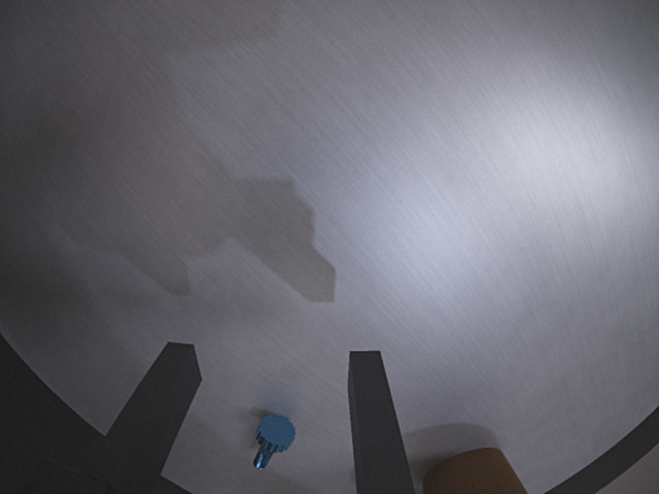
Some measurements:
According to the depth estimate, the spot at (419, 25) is 3.4 inches from the camera.
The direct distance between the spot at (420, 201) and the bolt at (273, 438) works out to 4.9 inches.
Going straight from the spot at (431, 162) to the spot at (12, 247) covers 8.3 inches.
